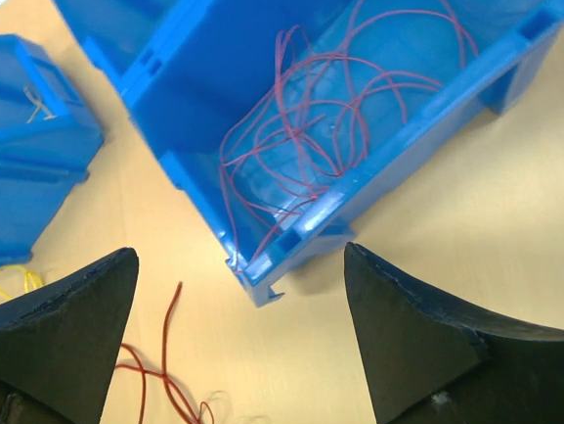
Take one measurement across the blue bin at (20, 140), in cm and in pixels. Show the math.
Physical size ≈ 24.7 cm
Opposite edges: (20, 39), (20, 261)
Size in the image = 261 - 39 = 222 px
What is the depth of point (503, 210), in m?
0.244
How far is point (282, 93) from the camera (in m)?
0.315
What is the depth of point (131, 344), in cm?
38.4
